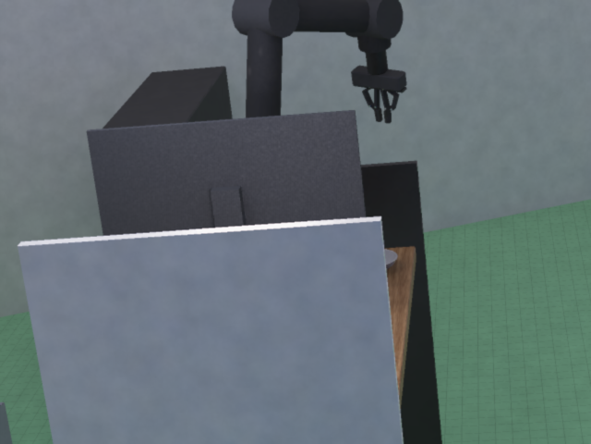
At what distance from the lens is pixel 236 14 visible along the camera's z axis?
9.831 feet

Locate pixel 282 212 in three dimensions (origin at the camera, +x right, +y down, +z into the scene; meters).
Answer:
(-0.025, -0.018, 2.832)

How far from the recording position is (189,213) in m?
2.86

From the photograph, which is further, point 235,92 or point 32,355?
point 235,92

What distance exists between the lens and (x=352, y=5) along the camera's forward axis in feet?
10.28

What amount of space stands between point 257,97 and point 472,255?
8.588 ft

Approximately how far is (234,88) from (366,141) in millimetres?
560

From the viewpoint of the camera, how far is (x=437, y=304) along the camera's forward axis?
5070mm

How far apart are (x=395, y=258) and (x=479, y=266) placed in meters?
2.32

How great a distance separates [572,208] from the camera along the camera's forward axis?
5.87 meters

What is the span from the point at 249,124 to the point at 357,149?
208 mm

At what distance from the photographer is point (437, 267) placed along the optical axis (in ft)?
17.74

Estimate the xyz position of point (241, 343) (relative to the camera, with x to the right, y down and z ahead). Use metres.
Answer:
(-0.086, 0.194, 2.377)

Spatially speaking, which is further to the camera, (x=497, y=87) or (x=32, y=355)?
(x=497, y=87)

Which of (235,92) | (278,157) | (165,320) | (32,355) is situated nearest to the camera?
(165,320)

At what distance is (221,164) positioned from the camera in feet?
9.24

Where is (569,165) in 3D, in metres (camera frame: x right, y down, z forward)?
(1.083, -0.225, 5.882)

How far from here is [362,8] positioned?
314.8cm

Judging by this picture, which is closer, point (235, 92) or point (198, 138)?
point (198, 138)

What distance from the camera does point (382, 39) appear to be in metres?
3.21

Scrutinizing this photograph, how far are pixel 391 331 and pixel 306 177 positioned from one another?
21.42 inches

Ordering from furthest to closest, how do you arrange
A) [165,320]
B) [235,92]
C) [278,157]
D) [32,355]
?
[235,92]
[32,355]
[278,157]
[165,320]

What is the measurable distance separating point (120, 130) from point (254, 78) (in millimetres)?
326
